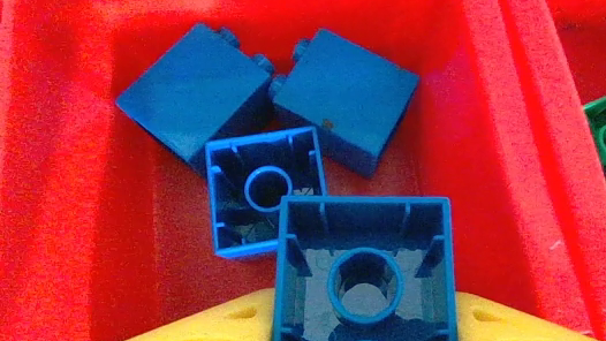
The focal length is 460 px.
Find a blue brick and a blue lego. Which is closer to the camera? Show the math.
Blue brick: at (203, 93), depth ≈ 14.3 cm
Blue lego: at (362, 295), depth ≈ 9.3 cm
Comparison: 9.3 < 14.3
Answer: blue lego
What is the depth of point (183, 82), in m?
0.14
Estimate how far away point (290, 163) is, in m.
0.14
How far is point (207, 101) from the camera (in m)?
0.14
